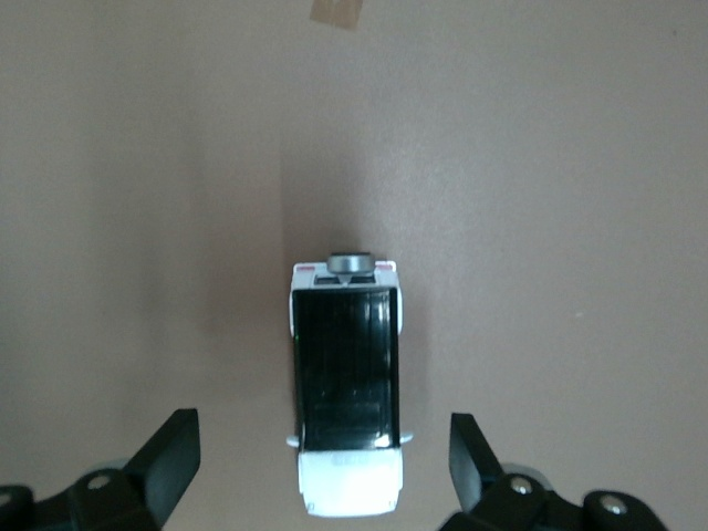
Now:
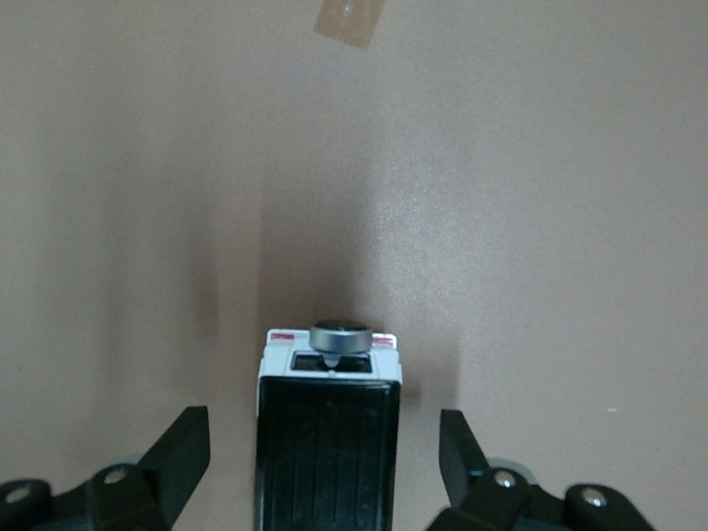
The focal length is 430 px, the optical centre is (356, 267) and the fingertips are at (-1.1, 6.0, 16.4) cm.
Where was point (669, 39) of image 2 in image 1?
out of view
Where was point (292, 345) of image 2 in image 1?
[314, 272]
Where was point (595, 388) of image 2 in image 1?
[564, 297]
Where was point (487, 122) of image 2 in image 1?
[459, 83]
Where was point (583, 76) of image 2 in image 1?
[539, 36]
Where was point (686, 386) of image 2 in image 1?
[641, 291]
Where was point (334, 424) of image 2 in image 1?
[350, 322]
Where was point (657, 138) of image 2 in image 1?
[607, 83]
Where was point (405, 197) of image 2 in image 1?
[395, 151]
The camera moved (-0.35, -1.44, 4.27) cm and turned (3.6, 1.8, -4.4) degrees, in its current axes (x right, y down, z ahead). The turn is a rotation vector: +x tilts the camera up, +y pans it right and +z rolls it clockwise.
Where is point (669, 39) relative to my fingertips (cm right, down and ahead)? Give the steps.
Match in image 1: out of view, so can't triangulate
Estimated depth ≈ 18.2 cm
Right of the camera ≈ 13.4 cm
Down from the camera ≈ -9.8 cm
From the fingertips = (right, down, depth) - fingertips = (13.4, -9.8, 18.2) - (-1.1, 6.0, 16.4) = (14.5, -15.8, 1.8) cm
Would the fingertips close on that exact spot? no
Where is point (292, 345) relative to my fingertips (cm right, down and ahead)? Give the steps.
Match in image 1: (314, 272)
Lens distortion: small
Corrected for the turn = (314, 272) rotated by (-3.6, -1.8, 4.4) degrees = (299, 295)
Disparity in y = 295 - 345 = -50 px
Pixels from centre = 295 - 267 = 28 px
Depth = (focal length · move down - pixels from centre · move ahead) / disparity = (430 · (-1.44) - 28 · 4.27) / (-50) = (-619.2 - 119.56) / (-50) = -738.76 / (-50) = 14.8 cm
Right of the camera = (x - centre x) · depth / focal length = (292 - 356) · 14.8 / 430 = -2.2 cm
Down from the camera = (y - centre y) · depth / focal length = (345 - 267) · 14.8 / 430 = 2.7 cm
From the fingertips = (right, down, depth) - fingertips = (-2.2, 2.7, 14.8) - (-1.1, 6.0, 16.4) = (-1.1, -3.3, -1.6) cm
Would the fingertips close on that exact spot? no
